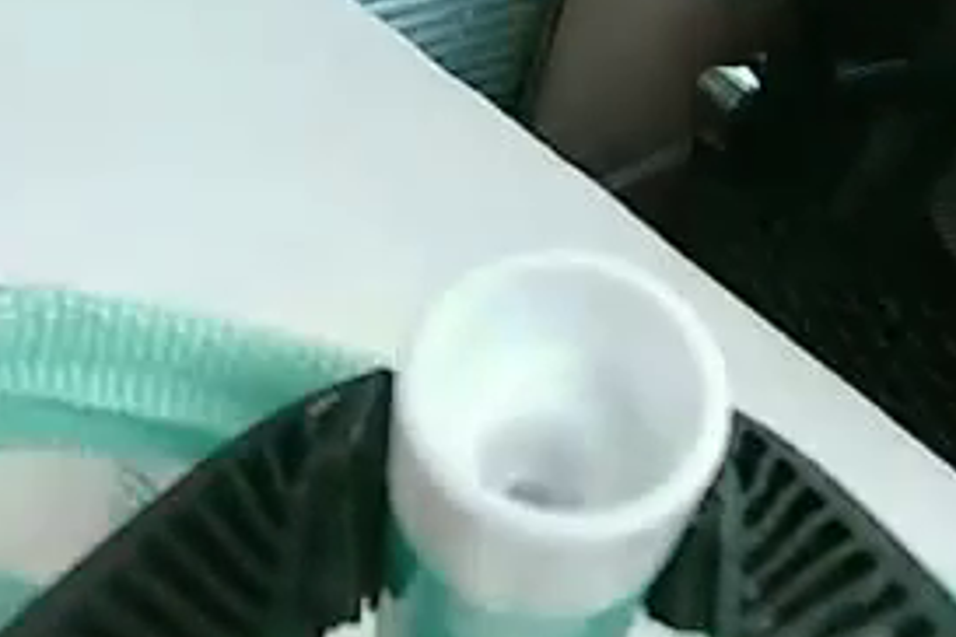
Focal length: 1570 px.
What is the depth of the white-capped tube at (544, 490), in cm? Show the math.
True span ~ 2.3 cm
Edges: (393, 415), (669, 553)
Span in pixels = sqrt((669 - 393)**2 + (553 - 415)**2) = 309 px
Depth = focal length * true span / span in pixels = 1570 * 2.3 / 309 = 11.7 cm
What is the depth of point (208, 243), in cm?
40.7
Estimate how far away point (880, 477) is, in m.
0.44
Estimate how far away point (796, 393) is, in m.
0.46
